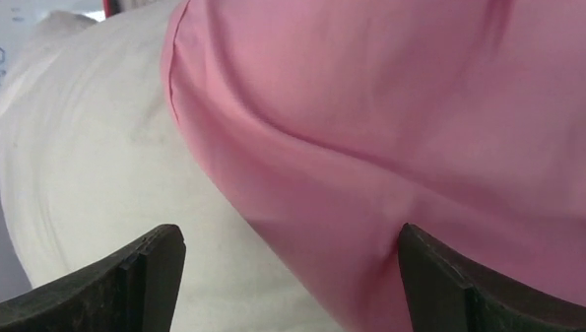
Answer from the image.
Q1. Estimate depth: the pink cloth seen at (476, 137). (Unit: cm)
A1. It's about 15.4 cm away.

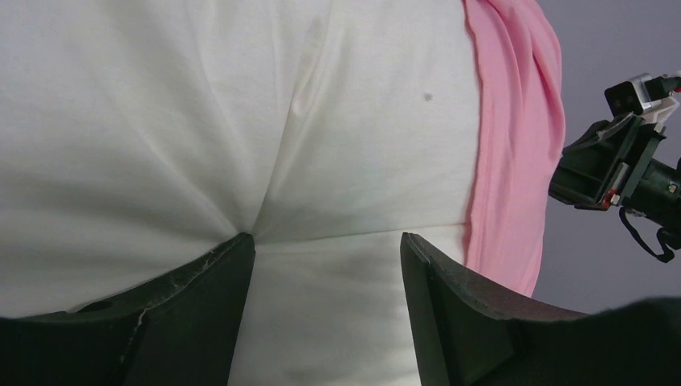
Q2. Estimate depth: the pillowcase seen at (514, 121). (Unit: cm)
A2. It's about 19.5 cm away.

